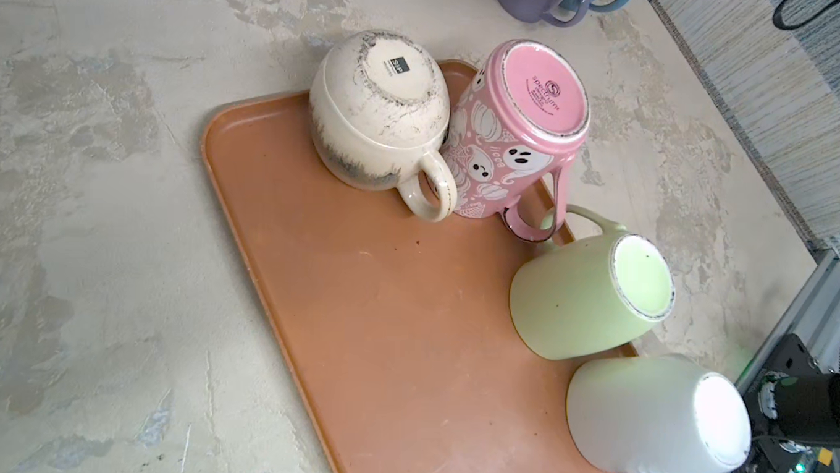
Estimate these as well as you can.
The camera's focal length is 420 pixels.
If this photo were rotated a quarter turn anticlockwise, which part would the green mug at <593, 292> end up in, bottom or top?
top
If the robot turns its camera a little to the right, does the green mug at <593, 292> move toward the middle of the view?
yes
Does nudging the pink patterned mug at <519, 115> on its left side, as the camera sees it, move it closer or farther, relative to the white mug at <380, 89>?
farther
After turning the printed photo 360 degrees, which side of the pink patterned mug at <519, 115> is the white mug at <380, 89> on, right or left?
left
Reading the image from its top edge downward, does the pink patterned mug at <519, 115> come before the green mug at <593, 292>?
yes
